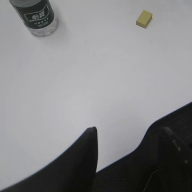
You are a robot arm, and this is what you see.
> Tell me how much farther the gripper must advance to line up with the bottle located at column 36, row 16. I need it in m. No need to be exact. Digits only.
0.25
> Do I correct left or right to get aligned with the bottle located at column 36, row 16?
left
